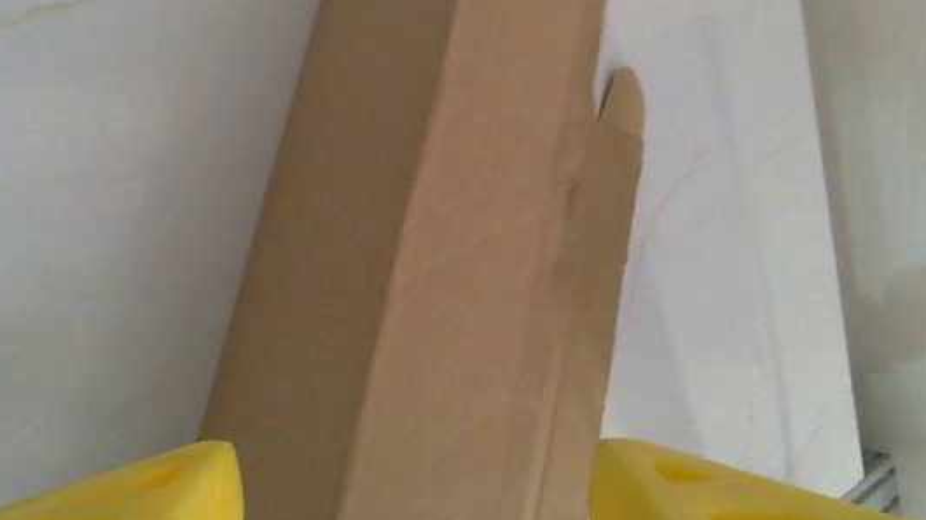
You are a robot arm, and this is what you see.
Input: Along the gripper's pointing direction, how far is the fingertip plane from the cardboard at pixel (406, 402) (centimetres)?
Output: 7.0
